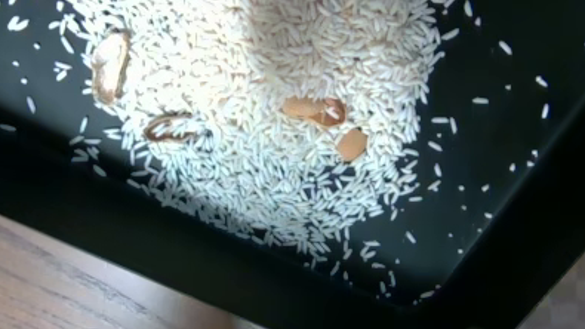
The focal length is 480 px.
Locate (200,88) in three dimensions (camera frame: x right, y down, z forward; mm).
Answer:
(-36, -30, 188)

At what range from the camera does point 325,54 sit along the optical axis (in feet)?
0.605

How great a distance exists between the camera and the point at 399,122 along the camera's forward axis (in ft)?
0.646

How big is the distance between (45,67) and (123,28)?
0.036 metres

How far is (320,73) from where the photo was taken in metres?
0.187

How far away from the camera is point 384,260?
221 mm

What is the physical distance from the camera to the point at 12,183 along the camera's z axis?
177mm

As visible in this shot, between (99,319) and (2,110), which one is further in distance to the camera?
(99,319)

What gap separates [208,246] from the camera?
20.4 centimetres

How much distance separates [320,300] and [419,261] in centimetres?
5.0

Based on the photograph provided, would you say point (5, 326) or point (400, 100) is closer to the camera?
point (400, 100)

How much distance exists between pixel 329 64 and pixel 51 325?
18.5cm

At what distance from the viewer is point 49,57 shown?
0.606ft

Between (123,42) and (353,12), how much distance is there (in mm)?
87

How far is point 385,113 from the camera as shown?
19.5cm

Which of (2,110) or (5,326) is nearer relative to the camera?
(2,110)

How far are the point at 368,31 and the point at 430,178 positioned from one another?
0.223 feet

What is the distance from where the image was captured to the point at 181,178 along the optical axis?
0.203m

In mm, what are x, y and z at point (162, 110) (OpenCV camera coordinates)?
(-52, -21, 192)

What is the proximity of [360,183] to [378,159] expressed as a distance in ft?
0.042

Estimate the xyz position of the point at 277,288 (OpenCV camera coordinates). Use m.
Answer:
(-0.006, 0.053, 0.204)
